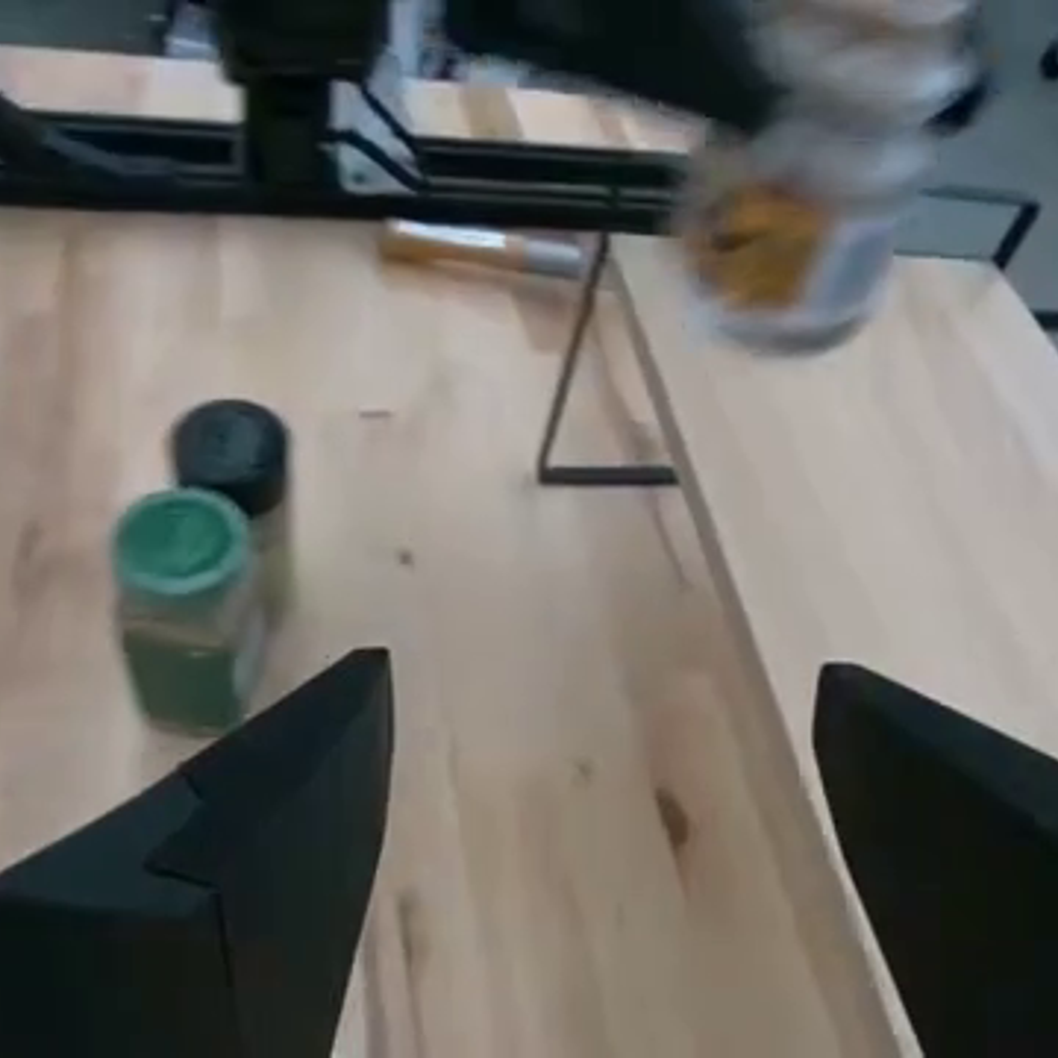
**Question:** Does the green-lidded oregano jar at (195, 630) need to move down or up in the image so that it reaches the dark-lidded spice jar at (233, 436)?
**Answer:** Up.

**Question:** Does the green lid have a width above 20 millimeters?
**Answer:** Yes.

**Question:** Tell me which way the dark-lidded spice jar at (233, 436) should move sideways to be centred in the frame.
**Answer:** Right.

